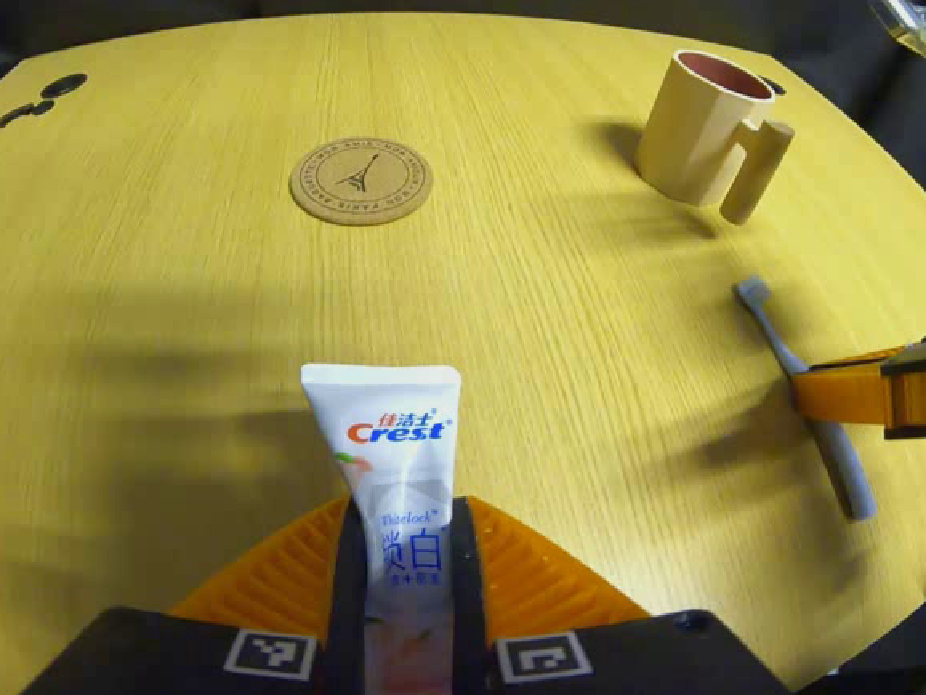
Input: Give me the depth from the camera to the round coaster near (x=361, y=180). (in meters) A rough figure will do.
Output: 0.32
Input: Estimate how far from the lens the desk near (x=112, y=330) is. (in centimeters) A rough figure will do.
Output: 23
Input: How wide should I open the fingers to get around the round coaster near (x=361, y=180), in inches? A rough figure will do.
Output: 4
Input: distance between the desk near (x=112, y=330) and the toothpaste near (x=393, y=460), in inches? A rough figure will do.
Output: 7
